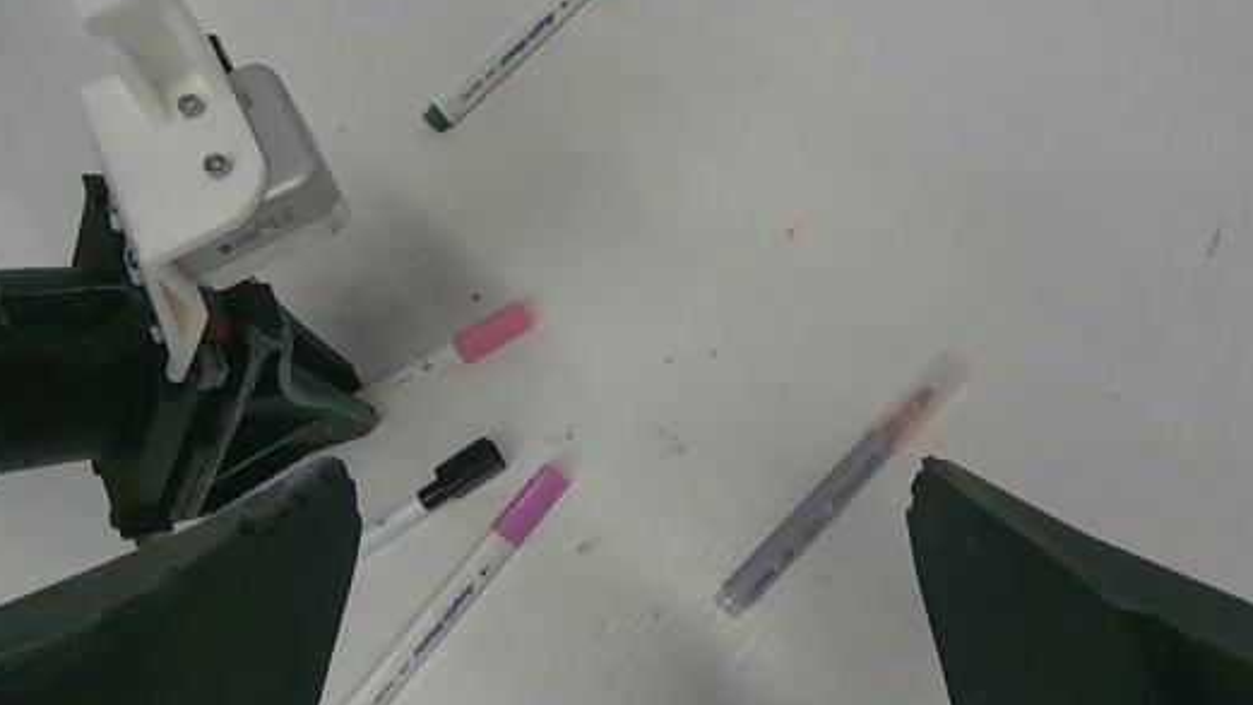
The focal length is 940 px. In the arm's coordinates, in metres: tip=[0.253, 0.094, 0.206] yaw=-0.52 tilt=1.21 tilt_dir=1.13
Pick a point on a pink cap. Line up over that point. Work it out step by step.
Pink cap: pixel (525, 513)
Going straight down, the gripper lands at: (742, 589)
Error right in the image ≈ -0.078 m
Error up in the image ≈ 0.028 m
Image right, in the arm's axes = (cos(yaw), sin(yaw)) = (cos(-0.52), sin(-0.52)) = (0.868, -0.497)
Image up, in the arm's axes = (-sin(yaw), cos(yaw)) = (0.497, 0.868)
Move = error right · image right + error up · image up = -0.078 · (0.868, -0.497) + 0.028 · (0.497, 0.868) = (-0.054, 0.063) m
New position = tip + move = (0.253, 0.094) + (-0.054, 0.063) = (0.199, 0.157) m
Distance to move = √((-0.054)² + 0.063²) = 0.083 m
Already lined up (within 0.02 m)? 0.083 ≥ 0.02, so no
